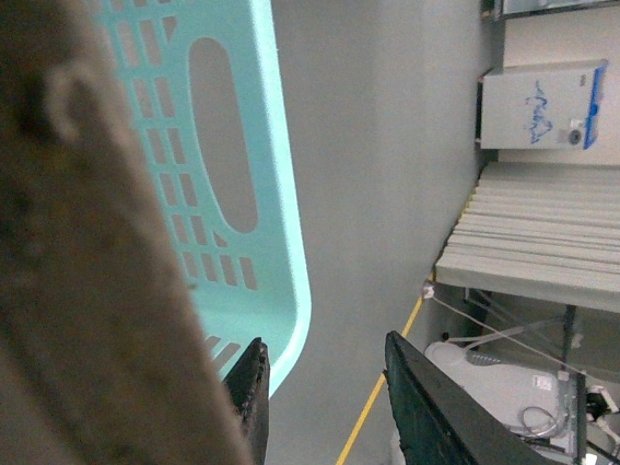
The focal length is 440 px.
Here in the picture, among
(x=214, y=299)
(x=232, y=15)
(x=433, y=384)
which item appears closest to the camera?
(x=433, y=384)

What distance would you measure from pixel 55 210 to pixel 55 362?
0.03m

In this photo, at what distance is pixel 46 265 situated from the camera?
3.65 inches

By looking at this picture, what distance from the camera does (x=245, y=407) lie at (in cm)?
7.8

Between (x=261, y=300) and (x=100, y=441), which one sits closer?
(x=100, y=441)

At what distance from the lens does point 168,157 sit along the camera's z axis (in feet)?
0.85

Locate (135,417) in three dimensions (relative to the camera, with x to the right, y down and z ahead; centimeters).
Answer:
(-3.3, 3.4, 8.2)

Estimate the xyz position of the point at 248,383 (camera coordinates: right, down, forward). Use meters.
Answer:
(-0.012, 0.028, 0.083)

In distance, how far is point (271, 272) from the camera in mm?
266

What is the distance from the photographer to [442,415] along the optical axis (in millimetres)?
70

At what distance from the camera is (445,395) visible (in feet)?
0.24

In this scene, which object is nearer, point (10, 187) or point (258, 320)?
point (10, 187)

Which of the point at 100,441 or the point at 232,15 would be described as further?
the point at 232,15

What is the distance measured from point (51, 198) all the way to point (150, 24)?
166 mm

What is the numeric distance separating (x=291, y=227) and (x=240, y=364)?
0.16 m

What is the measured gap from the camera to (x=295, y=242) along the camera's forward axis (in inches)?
10.04

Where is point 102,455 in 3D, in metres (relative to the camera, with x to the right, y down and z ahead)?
(-0.037, 0.040, 0.079)

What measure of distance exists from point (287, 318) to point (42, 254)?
0.608 ft

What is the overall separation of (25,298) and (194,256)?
0.20 metres

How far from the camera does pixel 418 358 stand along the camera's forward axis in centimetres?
8.6

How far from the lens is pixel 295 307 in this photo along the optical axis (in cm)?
26.6

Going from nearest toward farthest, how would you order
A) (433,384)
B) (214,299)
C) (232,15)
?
(433,384)
(232,15)
(214,299)

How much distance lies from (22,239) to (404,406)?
8.3 centimetres
